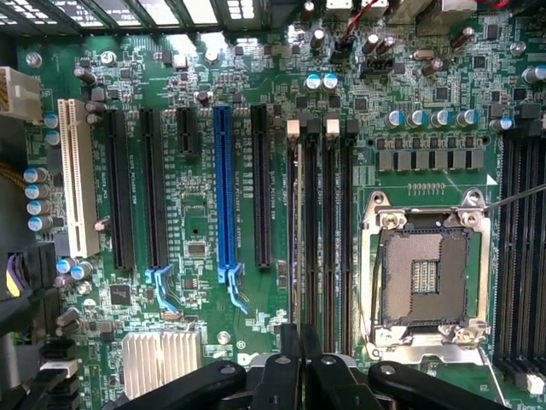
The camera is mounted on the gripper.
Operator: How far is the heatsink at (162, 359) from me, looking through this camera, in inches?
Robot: The range from the camera to the heatsink at (162, 359) is 7.8 inches.
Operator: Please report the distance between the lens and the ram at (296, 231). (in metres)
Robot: The ram at (296, 231) is at a depth of 0.197 metres.
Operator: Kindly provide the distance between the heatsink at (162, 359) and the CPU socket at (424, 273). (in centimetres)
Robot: The straight-line distance between the heatsink at (162, 359) and the CPU socket at (424, 273) is 16.4 centimetres.
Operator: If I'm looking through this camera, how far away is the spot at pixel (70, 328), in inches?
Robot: In this image, the depth of the spot at pixel (70, 328) is roughly 7.8 inches.
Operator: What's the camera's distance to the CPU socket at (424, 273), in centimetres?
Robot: The estimated depth of the CPU socket at (424, 273) from the camera is 20.0 centimetres.
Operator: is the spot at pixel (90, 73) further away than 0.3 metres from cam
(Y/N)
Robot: N
